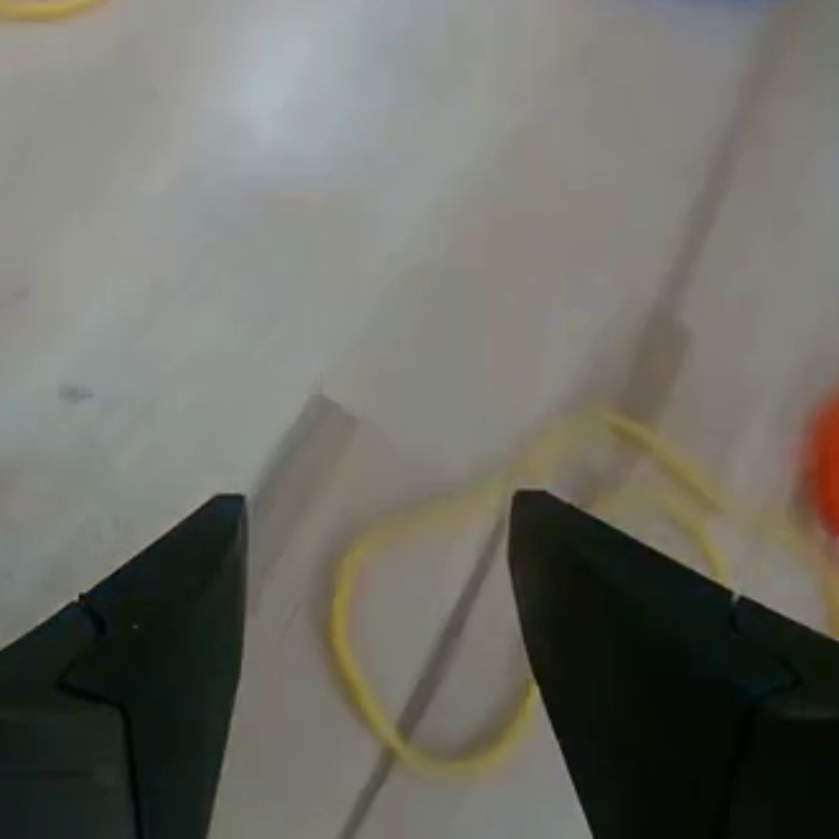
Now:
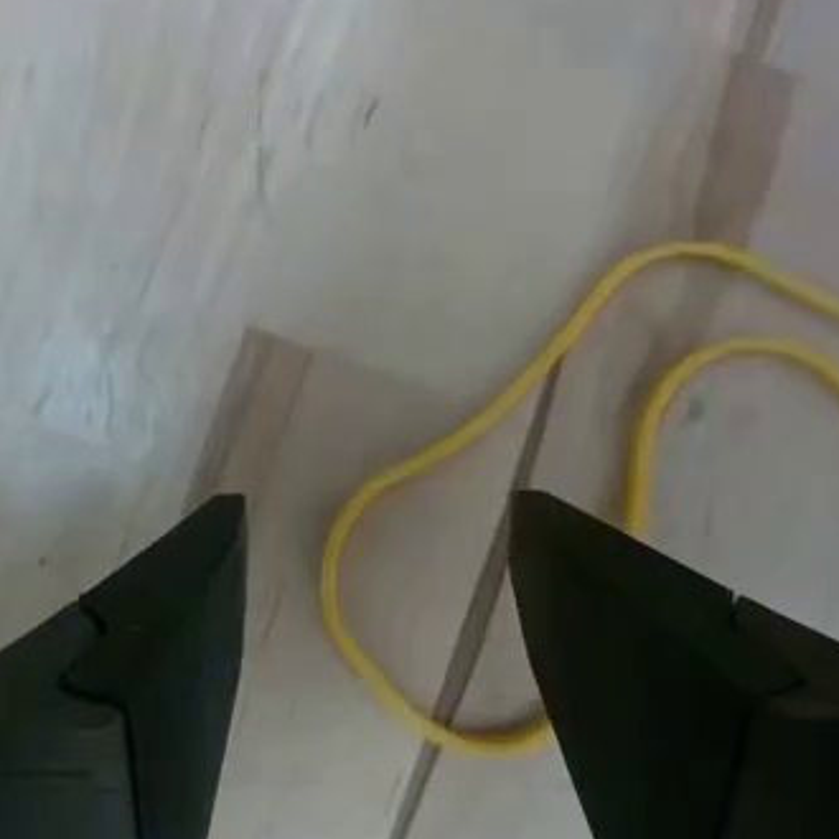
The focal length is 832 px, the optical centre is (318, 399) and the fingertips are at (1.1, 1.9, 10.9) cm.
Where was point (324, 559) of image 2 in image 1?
[336, 584]
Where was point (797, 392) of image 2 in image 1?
[677, 543]
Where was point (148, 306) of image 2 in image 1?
[250, 355]
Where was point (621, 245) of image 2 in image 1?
[576, 401]
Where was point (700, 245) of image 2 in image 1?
[626, 421]
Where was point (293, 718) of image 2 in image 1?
[280, 725]
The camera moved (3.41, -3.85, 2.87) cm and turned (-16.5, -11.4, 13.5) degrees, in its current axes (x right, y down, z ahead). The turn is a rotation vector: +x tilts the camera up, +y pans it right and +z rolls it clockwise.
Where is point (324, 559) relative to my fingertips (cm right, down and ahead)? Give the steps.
Same point in image 1: (336, 584)
Lens distortion: small
Corrected for the turn = (336, 584) rotated by (16.5, 11.4, -13.5) degrees = (517, 315)
Parallax in y = 315 - 559 = -244 px
Pixels from centre = 315 - 399 = -84 px
Depth = (focal length * move down - pixels from centre * move ahead) / parallax = (832 * (-3.85) - (-84) * 2.87) / (-244) = (-3203.2 - (-241.08)) / (-244) = -2962.12 / (-244) = 12.1 cm
Right of the camera = (x - centre x) * depth / focal length = (324 - 318) * 12.1 / 832 = 0.1 cm
Down from the camera = (y - centre y) * depth / focal length = (559 - 399) * 12.1 / 832 = 2.3 cm
Offset = (right, down, depth) - fingertips = (0.1, 2.3, 12.1) - (1.1, 1.9, 10.9) = (-1.0, 0.4, 1.2) cm
Would closing now pinch that exact spot? maybe
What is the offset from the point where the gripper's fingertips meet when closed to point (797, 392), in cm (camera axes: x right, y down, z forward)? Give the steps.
Same point in image 1: (677, 543)
Lens distortion: small
Corrected for the turn = (677, 543) rotated by (16.5, 11.4, -13.5) degrees = (896, 185)
Parallax in y = 185 - 392 = -207 px
Pixels from centre = 185 - 399 = -214 px
Depth = (focal length * move down - pixels from centre * move ahead) / parallax = (832 * (-3.85) - (-214) * 2.87) / (-207) = (-3203.2 - (-614.18)) / (-207) = -2589.02 / (-207) = 12.5 cm
Right of the camera = (x - centre x) * depth / focal length = (797 - 318) * 12.5 / 832 = 7.2 cm
Down from the camera = (y - centre y) * depth / focal length = (392 - 399) * 12.5 / 832 = -0.1 cm
Offset = (right, down, depth) - fingertips = (7.2, -0.1, 12.5) - (1.1, 1.9, 10.9) = (6.1, -2.0, 1.6) cm
Would closing now pinch that exact spot? no
